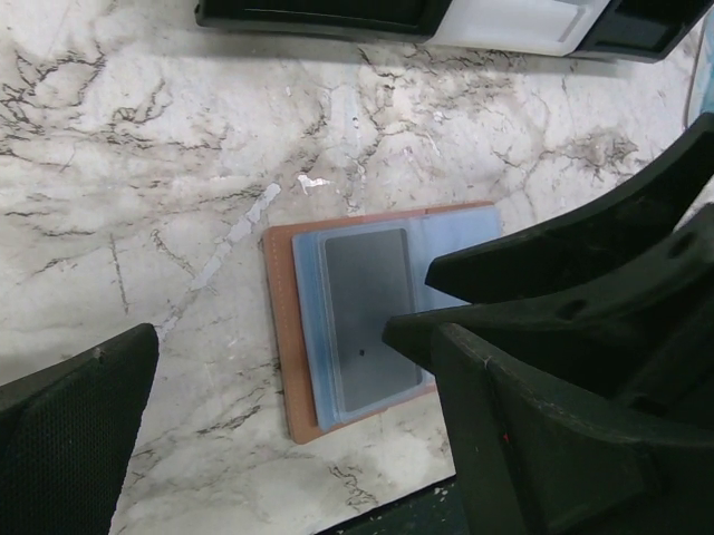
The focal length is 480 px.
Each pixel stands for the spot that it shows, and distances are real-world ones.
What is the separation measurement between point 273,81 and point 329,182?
2.14 inches

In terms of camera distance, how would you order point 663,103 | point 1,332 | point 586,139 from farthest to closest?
point 663,103
point 586,139
point 1,332

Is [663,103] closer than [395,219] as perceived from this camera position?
No

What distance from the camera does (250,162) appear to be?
0.719 feet

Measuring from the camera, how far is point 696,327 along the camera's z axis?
0.12 m

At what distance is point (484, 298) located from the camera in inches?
9.02

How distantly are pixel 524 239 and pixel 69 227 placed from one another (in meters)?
0.18

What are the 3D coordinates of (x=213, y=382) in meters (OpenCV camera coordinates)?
(-0.063, 0.051, 0.209)

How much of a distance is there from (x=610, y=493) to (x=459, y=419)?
64 mm

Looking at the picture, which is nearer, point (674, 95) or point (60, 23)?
point (60, 23)

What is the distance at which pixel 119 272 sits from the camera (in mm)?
186

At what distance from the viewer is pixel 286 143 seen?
0.23 m

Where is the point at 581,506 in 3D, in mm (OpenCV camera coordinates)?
(32, 34, 71)

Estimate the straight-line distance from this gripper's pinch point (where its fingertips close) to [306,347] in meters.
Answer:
0.08

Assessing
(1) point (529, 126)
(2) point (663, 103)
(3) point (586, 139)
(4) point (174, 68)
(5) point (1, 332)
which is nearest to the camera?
(5) point (1, 332)

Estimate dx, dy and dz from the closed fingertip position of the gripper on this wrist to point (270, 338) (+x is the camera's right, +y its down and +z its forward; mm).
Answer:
(-22, 13, 77)

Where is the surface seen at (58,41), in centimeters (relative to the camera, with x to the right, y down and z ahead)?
(-11.3, -8.5, 17.3)

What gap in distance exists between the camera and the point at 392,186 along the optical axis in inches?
10.54

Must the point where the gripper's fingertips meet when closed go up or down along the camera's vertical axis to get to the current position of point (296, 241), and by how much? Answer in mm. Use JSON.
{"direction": "up", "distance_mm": 32}

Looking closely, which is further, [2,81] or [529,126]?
[529,126]

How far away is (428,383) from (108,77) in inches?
8.53

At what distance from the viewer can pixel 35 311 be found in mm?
168

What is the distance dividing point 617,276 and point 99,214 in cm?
18.0

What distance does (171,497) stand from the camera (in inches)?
7.78

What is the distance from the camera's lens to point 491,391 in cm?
10.5

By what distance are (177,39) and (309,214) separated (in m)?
0.10

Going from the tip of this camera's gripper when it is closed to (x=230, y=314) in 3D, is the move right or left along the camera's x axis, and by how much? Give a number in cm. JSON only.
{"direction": "left", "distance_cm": 3.8}
